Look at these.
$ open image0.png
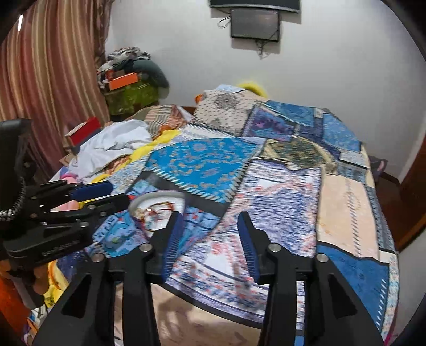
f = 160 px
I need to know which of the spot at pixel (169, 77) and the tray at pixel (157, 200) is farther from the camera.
spot at pixel (169, 77)
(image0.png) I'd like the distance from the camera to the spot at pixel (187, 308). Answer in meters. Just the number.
0.126
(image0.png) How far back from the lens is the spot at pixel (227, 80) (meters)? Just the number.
1.320
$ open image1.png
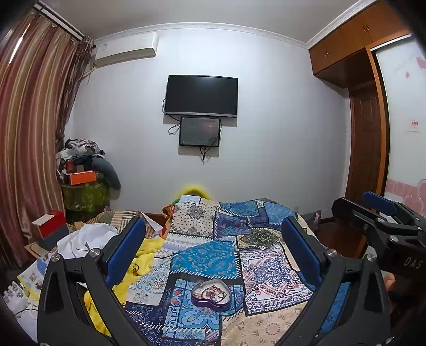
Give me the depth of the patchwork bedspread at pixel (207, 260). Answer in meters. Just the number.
0.492
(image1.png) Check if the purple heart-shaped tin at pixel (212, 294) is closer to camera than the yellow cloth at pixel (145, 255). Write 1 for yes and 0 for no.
1
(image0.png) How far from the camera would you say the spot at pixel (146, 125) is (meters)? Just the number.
0.975
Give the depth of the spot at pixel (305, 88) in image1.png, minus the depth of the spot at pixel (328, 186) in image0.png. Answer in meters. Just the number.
1.355
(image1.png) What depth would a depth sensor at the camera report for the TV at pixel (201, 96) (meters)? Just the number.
1.515
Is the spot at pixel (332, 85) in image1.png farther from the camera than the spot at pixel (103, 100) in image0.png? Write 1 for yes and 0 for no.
1
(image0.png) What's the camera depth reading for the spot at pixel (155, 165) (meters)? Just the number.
0.352
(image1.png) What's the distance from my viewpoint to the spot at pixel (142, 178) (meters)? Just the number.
1.668
